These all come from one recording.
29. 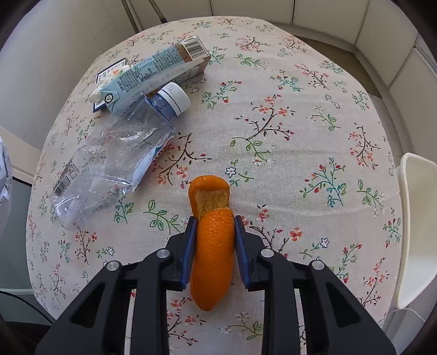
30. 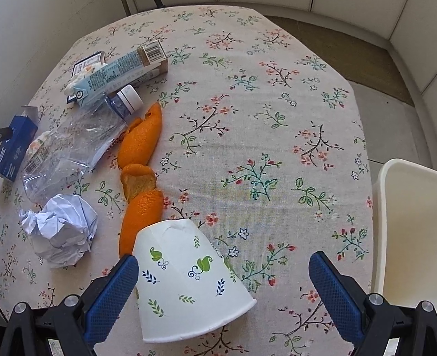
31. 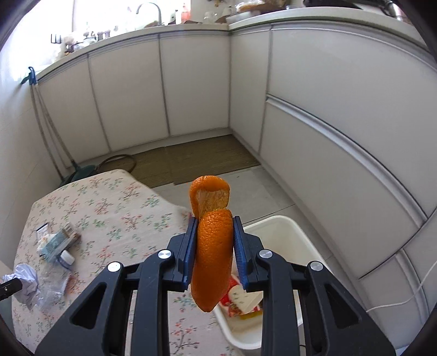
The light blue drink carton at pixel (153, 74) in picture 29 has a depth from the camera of 13cm.
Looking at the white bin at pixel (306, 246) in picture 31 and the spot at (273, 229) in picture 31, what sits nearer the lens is the white bin at pixel (306, 246) in picture 31.
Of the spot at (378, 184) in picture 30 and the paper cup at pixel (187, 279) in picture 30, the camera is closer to the paper cup at pixel (187, 279) in picture 30.
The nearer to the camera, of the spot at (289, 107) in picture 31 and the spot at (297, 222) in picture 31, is the spot at (289, 107) in picture 31.
